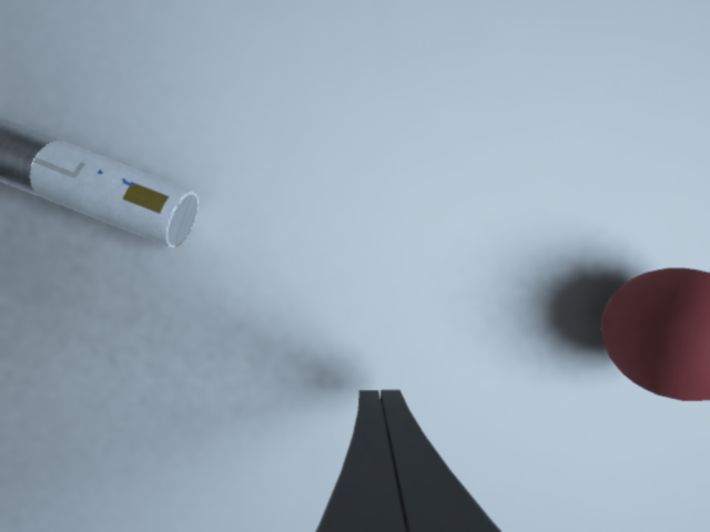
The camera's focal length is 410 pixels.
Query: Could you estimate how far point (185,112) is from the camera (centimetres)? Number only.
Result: 15.0
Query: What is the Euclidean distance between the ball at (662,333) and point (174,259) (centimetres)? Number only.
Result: 16.4
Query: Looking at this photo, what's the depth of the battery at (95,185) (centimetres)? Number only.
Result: 13.2
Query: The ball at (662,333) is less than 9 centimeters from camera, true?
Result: No
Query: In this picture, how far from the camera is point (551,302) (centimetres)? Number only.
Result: 15.5
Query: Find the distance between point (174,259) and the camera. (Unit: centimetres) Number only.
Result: 15.5
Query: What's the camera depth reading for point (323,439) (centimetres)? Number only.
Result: 16.2
